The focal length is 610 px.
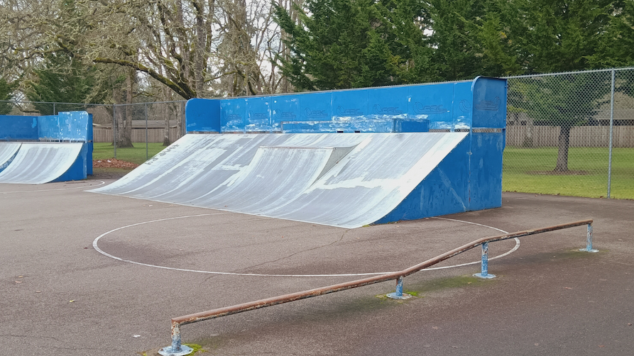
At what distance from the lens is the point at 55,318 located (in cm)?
501

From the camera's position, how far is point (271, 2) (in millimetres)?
30835

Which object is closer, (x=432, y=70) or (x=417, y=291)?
(x=417, y=291)

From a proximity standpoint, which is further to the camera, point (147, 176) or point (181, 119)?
point (181, 119)

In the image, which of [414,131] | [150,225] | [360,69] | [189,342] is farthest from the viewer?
[360,69]

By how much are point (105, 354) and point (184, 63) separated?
22.0 m

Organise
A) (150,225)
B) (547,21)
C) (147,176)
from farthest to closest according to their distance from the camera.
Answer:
1. (547,21)
2. (147,176)
3. (150,225)

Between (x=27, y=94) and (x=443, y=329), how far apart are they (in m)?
34.2

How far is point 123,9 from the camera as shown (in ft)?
68.9

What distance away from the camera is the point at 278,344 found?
449 cm

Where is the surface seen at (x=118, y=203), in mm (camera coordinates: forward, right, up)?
(12973, -4274, -557)

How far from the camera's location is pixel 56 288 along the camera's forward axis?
19.7ft

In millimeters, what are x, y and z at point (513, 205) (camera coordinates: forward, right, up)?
(13054, 4192, -584)

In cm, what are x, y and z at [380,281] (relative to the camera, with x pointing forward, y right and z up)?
(533, 56, -91)

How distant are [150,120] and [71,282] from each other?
71.4m

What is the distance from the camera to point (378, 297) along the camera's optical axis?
580cm

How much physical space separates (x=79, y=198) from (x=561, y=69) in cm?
1529

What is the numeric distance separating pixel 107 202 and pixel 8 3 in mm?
13074

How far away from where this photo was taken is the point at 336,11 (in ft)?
84.1

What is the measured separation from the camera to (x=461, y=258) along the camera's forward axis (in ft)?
24.9

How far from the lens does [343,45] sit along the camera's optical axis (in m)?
25.5

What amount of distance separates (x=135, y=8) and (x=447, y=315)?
18933 mm
